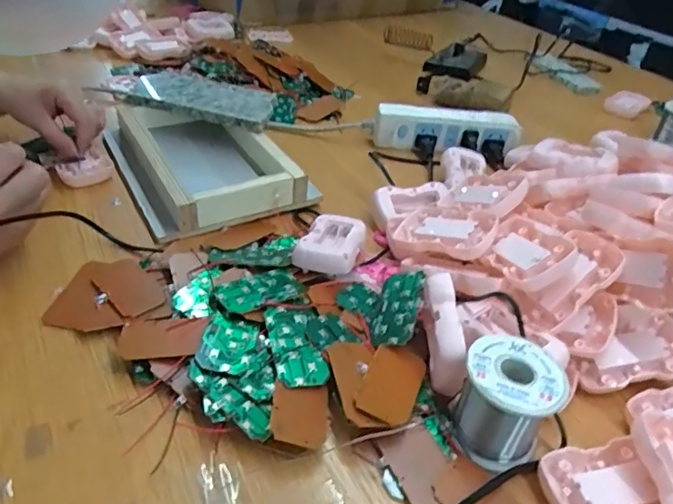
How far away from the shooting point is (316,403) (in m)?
0.360

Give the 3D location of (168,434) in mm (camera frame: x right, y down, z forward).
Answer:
(-110, 119, 347)

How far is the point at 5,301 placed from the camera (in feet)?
1.455

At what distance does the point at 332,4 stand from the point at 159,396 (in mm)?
1118

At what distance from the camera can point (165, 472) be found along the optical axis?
12.80 inches

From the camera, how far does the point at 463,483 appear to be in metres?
0.332

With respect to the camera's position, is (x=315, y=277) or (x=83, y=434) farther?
(x=315, y=277)

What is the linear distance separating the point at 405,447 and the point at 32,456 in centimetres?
23.5

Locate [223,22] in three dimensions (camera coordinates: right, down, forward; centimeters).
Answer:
(-23.0, -46.7, 108.0)

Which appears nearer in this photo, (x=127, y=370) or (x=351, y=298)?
(x=127, y=370)

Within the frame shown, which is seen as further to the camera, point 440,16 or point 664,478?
point 440,16

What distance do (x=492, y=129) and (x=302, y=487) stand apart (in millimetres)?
535

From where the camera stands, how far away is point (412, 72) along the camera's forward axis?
1063 mm

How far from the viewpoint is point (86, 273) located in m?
0.456

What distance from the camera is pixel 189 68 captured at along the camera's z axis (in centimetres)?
82.7

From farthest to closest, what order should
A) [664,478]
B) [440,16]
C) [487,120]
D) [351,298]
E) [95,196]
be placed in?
[440,16]
[487,120]
[95,196]
[351,298]
[664,478]

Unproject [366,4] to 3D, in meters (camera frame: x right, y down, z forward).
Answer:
(0.073, -0.603, 1.296)

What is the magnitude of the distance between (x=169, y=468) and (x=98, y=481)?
4.0cm

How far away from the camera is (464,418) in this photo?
1.198ft

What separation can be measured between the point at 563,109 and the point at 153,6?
99.7 centimetres

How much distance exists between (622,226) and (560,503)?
219 millimetres

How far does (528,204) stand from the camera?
1.629ft

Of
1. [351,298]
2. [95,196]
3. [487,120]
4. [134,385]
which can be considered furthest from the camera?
[487,120]
